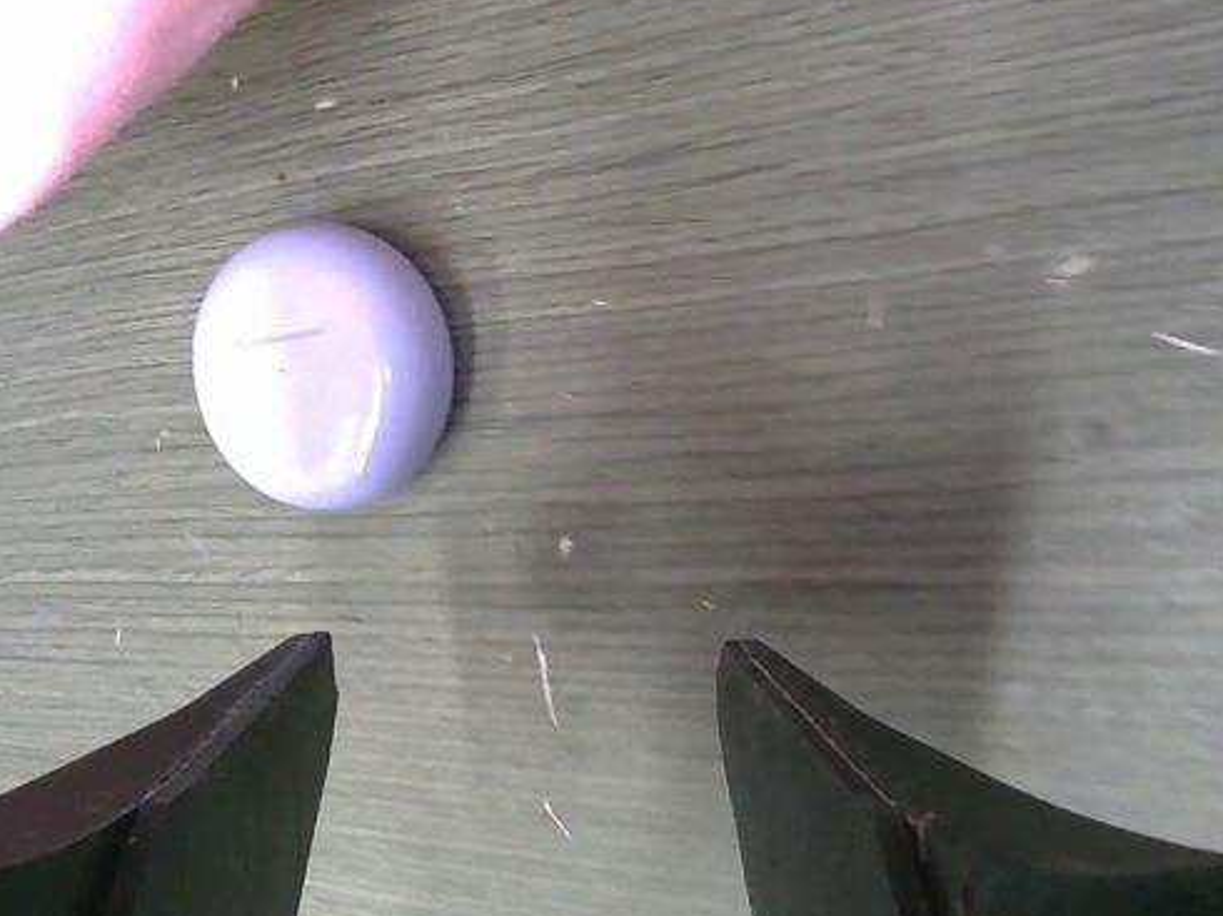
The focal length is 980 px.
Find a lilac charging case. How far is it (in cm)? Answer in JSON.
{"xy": [323, 365], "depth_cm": 16.0}
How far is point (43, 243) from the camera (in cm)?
21.0
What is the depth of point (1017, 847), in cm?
7.1
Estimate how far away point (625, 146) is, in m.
0.154
